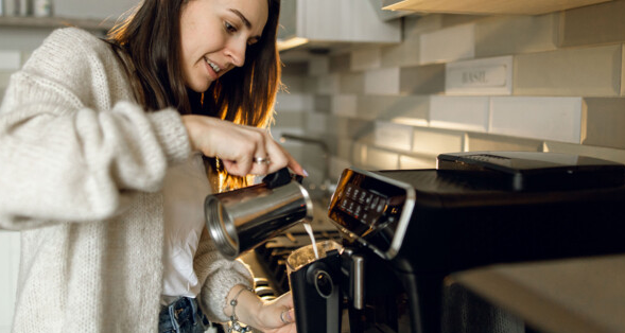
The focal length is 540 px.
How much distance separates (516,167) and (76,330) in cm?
66

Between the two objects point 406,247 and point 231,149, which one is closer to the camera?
point 406,247

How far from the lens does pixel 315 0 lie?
5.34 ft

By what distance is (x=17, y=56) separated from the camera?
8.40ft

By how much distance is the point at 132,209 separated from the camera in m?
0.86

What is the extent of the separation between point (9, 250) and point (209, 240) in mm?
1359

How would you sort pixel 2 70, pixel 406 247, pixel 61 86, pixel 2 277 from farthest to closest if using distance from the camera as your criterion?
pixel 2 70, pixel 2 277, pixel 61 86, pixel 406 247

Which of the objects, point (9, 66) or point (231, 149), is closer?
point (231, 149)

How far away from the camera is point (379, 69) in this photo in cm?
192

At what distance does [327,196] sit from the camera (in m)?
2.35

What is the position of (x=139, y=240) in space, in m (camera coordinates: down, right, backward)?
(0.12, -0.28, -0.86)

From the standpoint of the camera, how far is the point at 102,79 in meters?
0.82

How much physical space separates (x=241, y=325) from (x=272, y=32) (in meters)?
0.64

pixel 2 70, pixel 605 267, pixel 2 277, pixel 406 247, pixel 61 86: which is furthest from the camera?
pixel 2 70

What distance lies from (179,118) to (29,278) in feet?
1.24

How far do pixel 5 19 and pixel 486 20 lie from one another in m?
2.11

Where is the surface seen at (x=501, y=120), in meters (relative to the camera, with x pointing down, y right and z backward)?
(-0.10, 0.42, -1.22)

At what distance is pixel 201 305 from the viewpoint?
114 centimetres

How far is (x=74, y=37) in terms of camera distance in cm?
82

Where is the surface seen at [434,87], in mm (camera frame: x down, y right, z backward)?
(-225, 346, -1531)

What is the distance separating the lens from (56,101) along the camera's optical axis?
2.34 ft

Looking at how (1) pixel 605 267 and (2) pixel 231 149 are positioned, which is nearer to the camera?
(2) pixel 231 149

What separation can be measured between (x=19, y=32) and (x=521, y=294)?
8.27 ft
